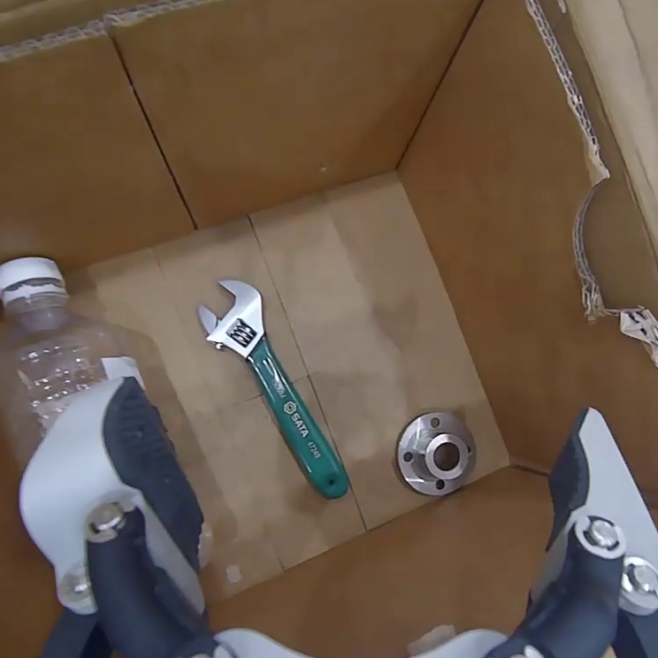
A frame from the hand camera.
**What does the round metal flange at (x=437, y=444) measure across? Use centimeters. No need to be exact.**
5cm.

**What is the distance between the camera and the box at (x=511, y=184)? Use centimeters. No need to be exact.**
20cm.

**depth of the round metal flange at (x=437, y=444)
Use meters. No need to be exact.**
0.27m.

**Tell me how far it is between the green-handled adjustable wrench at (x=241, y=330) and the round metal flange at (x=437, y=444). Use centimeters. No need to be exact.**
14cm.

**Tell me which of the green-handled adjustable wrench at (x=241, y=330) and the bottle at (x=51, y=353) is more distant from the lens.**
The green-handled adjustable wrench.

